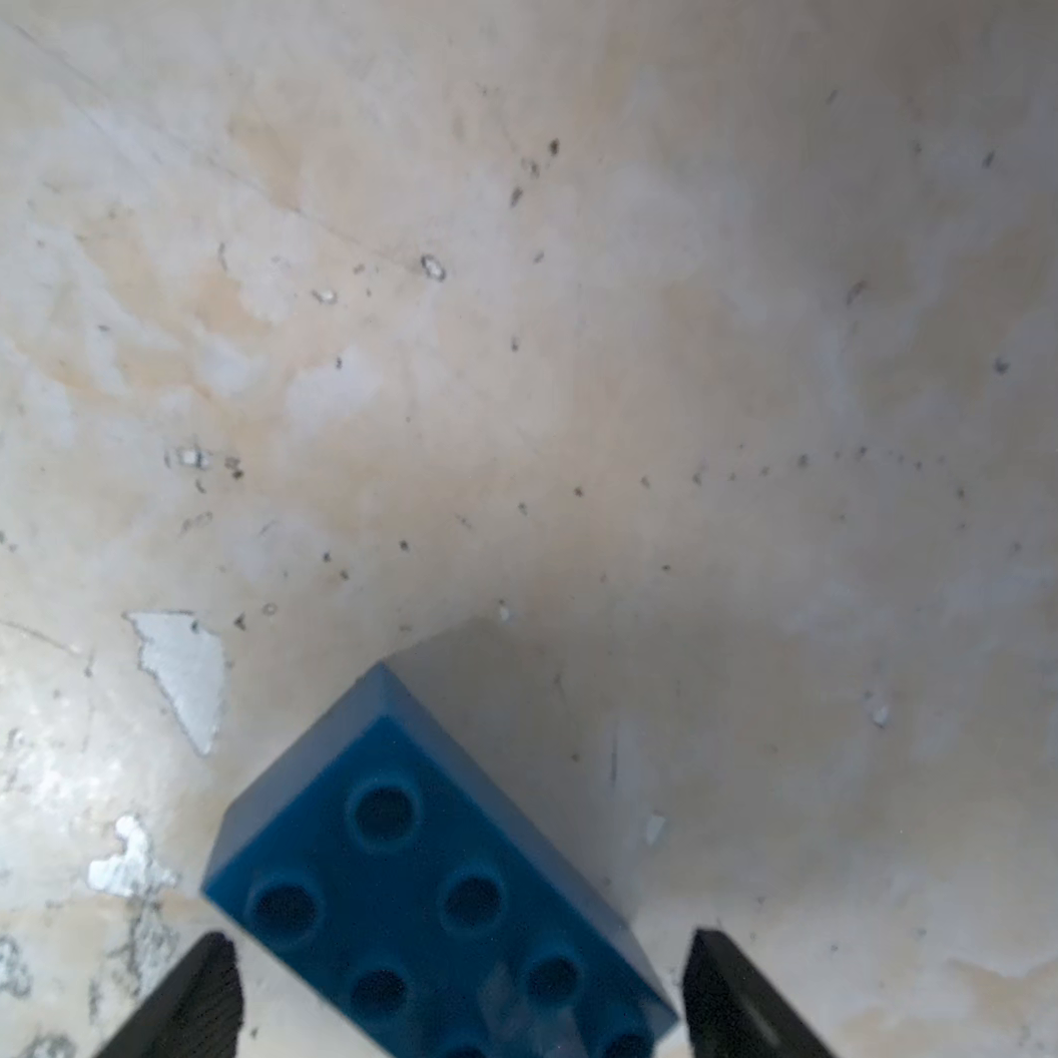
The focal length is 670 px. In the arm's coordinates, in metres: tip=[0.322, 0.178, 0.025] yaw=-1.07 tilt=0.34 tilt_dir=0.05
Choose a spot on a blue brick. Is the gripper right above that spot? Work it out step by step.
Blue brick: pixel (377, 866)
Going straight down, the gripper lands at: (448, 969)
Error right in the picture: about -0.010 m
Error up in the picture: about 0.019 m
Picture right, in the arm's axes = (cos(yaw), sin(yaw)) = (cos(-1.07), sin(-1.07)) = (0.480, -0.877)
Picture up, in the arm's axes = (-sin(yaw), cos(yaw)) = (0.877, 0.480)
Move = error right * picture right + error up * picture up = -0.010 * (0.480, -0.877) + 0.019 * (0.877, 0.480) = (0.012, 0.018) m
New position = tip + move = (0.322, 0.178) + (0.012, 0.018) = (0.334, 0.196) m
Length of the move = sqrt(0.012^2 + 0.018^2) = 0.022 m
Lined up (within 0.02 m)? 0.022 >= 0.02, so no
